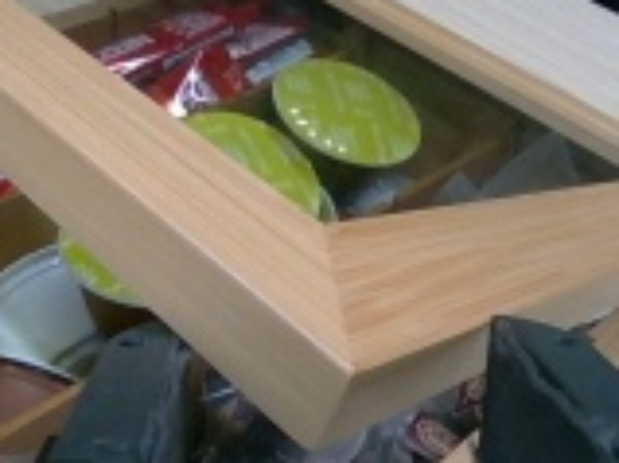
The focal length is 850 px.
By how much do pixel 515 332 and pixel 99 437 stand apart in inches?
1.87

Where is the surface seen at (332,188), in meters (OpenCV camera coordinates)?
(0.007, -0.013, 0.280)

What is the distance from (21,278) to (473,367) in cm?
15.3

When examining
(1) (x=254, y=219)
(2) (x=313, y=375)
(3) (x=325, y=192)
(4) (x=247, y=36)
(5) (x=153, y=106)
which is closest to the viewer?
(2) (x=313, y=375)

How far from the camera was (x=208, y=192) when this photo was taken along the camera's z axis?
117 mm

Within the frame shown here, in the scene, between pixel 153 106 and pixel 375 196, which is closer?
pixel 153 106

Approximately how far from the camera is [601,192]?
0.22 meters

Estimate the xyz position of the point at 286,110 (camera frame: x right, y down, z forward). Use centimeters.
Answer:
(-0.8, -3.9, 28.3)

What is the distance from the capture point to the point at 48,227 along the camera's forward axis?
24.8cm

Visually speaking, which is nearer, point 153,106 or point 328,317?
point 328,317

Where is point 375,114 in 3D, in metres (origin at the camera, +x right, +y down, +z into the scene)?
(0.022, -0.039, 0.296)

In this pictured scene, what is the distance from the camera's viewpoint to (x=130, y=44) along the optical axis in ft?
0.94

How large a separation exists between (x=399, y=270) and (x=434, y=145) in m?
0.18

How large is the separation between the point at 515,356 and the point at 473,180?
19.2 cm

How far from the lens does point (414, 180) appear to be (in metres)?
0.28

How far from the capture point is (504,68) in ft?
1.02

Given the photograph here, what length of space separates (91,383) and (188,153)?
0.182ft

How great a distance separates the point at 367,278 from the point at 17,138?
0.06 metres

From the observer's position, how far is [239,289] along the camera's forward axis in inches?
3.76

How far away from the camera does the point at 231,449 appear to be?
216 mm

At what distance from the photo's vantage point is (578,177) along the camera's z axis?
27.6 cm

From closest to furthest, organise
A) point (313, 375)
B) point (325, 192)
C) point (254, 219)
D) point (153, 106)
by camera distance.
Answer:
point (313, 375), point (254, 219), point (153, 106), point (325, 192)

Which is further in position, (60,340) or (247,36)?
(247,36)
